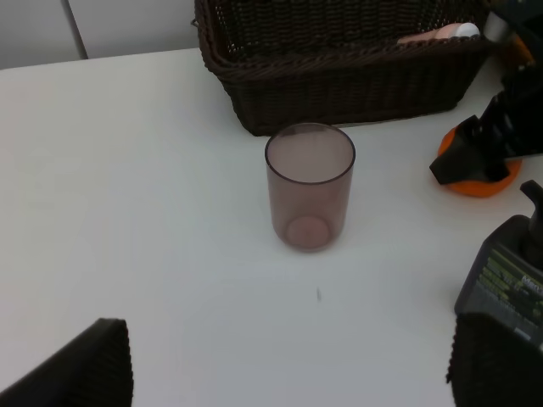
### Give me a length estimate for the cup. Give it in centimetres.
10.9

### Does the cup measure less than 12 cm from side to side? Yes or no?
Yes

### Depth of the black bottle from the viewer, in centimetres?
34.8

